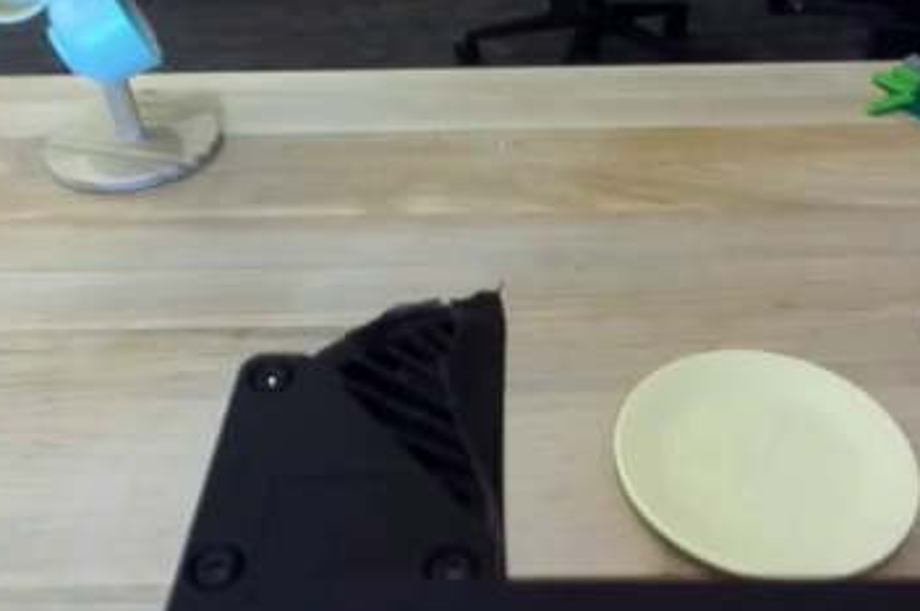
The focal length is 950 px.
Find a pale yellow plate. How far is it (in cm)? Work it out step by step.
Location: (764, 455)
Endpoints: (618, 463), (916, 463)
Apparent size = 916 − 618 = 298 px
Physical size ≈ 11.4 cm
Depth = focal length × physical size / apparent size = 950 × 11.4 / 298 = 36.3 cm
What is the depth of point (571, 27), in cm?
258.4
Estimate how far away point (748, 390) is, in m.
0.402
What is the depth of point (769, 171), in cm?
55.0
